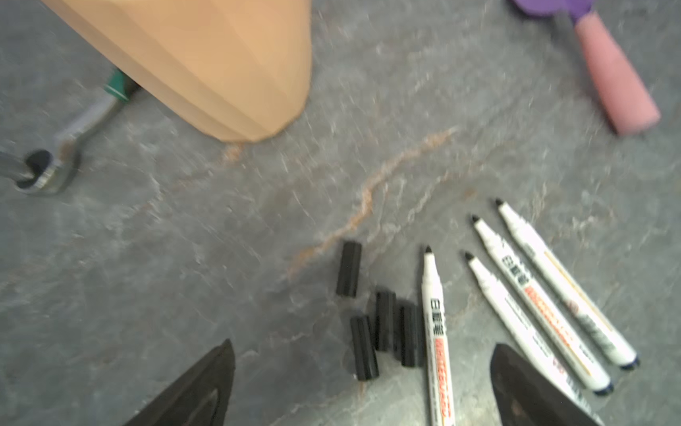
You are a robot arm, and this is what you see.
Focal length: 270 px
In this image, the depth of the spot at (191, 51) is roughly 5.0 in.
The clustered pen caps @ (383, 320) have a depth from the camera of 6.7 in.
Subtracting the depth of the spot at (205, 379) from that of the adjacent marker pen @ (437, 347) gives 3.3 in.
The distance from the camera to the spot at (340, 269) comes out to 7.2 in.
